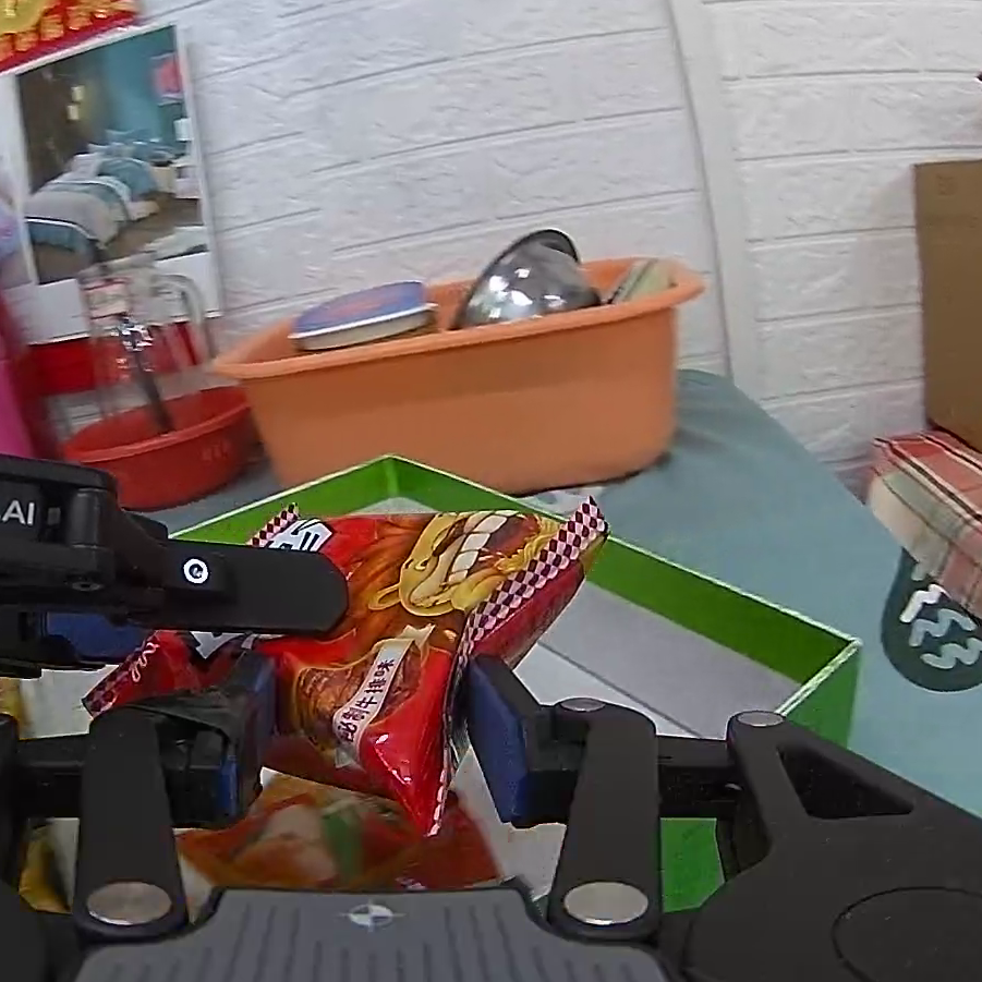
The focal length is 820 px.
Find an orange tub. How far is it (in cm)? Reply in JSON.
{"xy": [571, 398], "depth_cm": 47.3}
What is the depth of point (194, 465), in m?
0.641
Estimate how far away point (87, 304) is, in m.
0.653
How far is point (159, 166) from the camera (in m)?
0.684
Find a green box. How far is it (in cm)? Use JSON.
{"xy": [789, 644], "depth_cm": 21.2}
